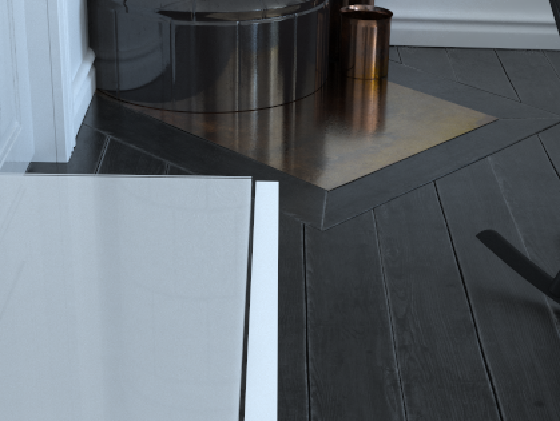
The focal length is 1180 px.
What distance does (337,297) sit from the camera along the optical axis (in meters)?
2.50

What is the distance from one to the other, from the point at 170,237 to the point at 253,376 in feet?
31.3

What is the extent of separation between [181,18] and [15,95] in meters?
0.62

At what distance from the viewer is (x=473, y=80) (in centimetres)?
376

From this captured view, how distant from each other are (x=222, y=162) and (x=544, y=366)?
117cm

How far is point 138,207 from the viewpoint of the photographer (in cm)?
1048

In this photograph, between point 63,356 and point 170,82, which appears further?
point 63,356

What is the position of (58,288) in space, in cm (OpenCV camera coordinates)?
(-185, 65, 1024)

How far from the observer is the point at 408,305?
2.48m

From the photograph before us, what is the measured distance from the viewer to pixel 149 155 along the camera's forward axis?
3169 mm

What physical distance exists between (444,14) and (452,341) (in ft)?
6.36

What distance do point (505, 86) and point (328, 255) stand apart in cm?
132

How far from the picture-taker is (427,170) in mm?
3109

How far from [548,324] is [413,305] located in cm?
29

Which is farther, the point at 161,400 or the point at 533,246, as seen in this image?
the point at 161,400

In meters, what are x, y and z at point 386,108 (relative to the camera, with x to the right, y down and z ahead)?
(0.32, -0.30, 3.51)

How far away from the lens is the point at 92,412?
9888mm

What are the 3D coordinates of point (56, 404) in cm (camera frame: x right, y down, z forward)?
(-179, 156, 989)

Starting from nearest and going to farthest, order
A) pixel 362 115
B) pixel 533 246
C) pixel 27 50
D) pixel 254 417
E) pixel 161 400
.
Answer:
1. pixel 254 417
2. pixel 533 246
3. pixel 27 50
4. pixel 362 115
5. pixel 161 400

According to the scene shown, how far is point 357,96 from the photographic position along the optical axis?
142 inches

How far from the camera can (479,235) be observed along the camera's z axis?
2605mm

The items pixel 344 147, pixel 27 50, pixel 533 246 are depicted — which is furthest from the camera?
pixel 344 147
